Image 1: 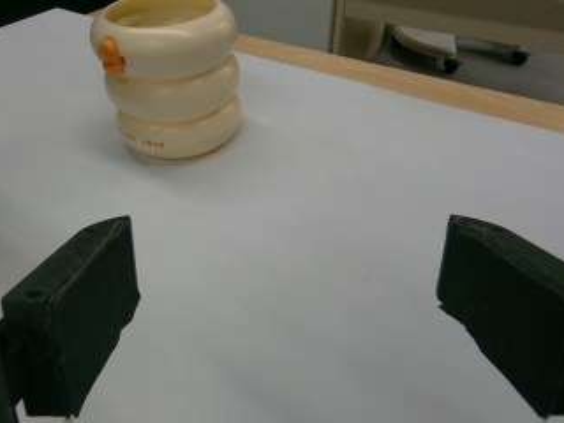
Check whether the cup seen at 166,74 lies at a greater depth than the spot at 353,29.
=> no
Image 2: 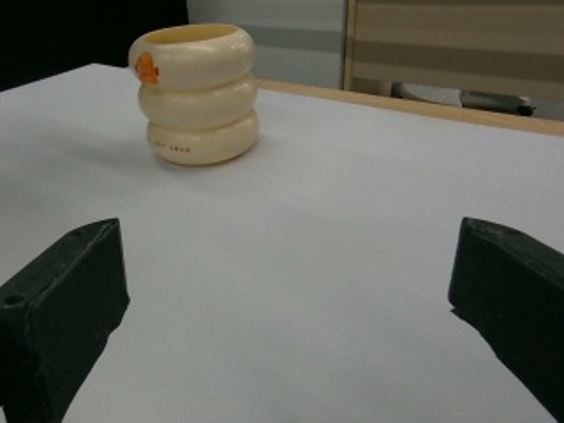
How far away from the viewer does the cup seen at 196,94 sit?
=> 289 millimeters
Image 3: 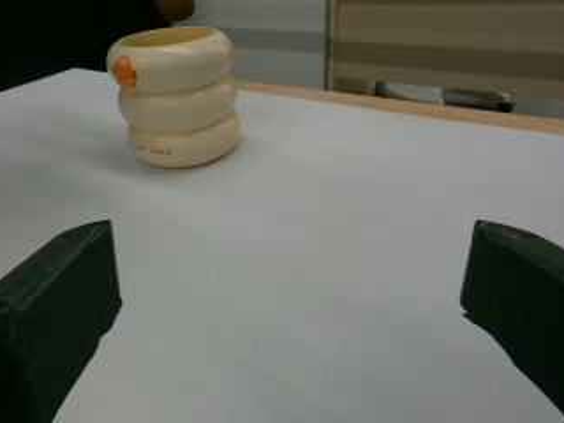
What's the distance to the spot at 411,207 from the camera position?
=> 268 millimeters
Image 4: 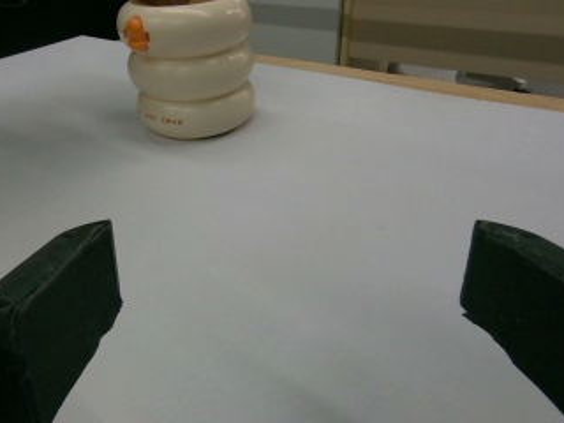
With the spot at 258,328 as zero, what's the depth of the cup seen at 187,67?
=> 104 millimeters
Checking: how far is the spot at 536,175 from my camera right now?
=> 264 millimeters
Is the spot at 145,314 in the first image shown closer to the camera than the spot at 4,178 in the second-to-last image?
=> yes
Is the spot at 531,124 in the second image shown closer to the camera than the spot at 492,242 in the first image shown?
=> no
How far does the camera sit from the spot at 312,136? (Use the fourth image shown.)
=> 315 millimeters
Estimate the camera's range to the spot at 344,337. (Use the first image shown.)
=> 197 millimeters
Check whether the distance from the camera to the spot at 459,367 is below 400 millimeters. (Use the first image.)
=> yes
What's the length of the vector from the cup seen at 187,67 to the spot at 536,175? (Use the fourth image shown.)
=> 250 millimeters
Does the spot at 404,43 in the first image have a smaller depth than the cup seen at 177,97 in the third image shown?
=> no
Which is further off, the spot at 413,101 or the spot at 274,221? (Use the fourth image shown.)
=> the spot at 413,101
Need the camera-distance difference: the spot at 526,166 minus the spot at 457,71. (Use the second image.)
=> -1021 millimeters
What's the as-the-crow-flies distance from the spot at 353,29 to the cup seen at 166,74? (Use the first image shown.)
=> 1479 millimeters
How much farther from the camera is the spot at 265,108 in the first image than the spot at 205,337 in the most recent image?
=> 189 millimeters
